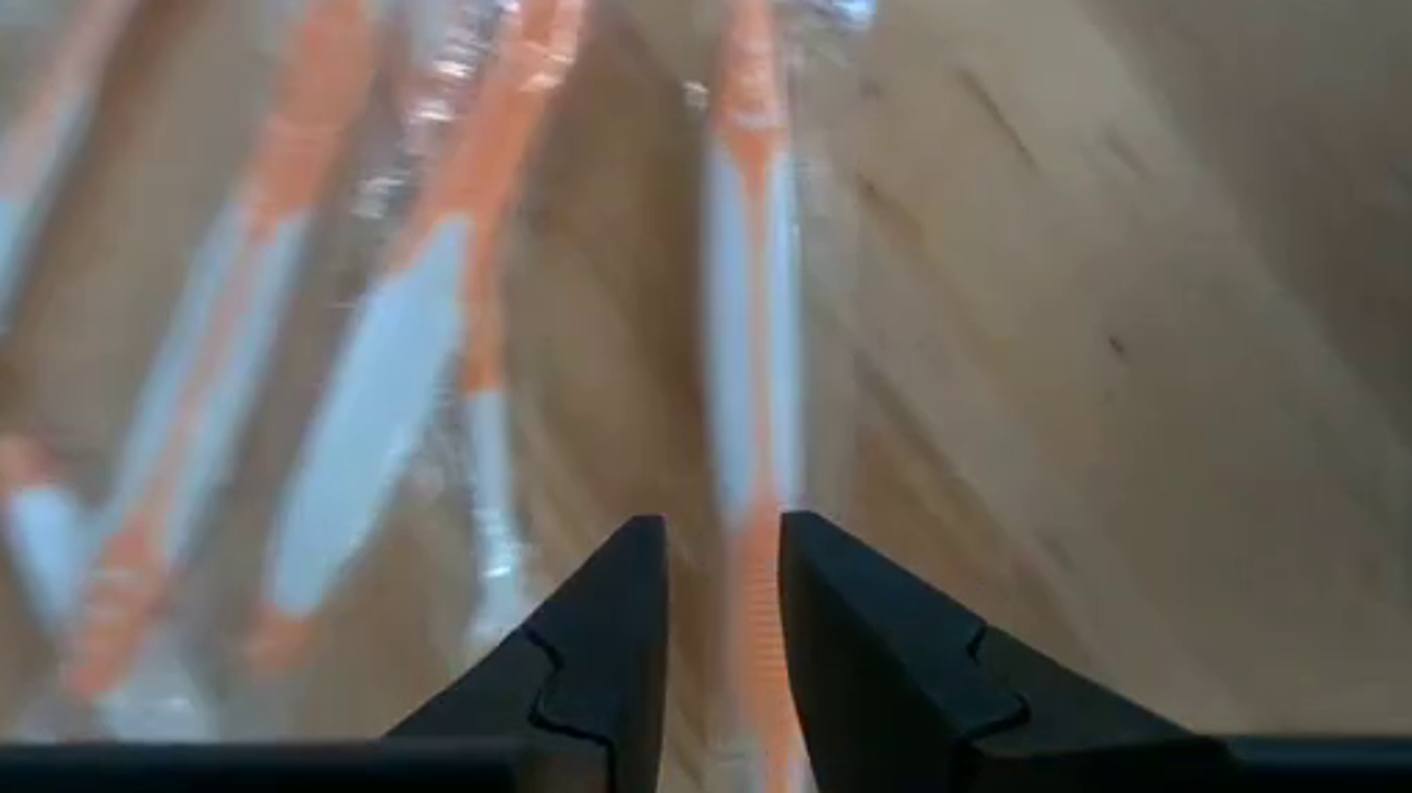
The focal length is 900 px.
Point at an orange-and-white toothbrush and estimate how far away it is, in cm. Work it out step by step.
Location: (753, 220)
Endpoints: (715, 440), (801, 438)
Size in the image = √((801 - 715)² + (440 - 438)²) = 86 px
True size ≈ 1.3 cm
Depth = focal length × true size / size in the image = 900 × 1.3 / 86 = 13.6 cm
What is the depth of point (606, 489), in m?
0.14
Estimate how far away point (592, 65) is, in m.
0.14
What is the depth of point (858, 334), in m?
0.14
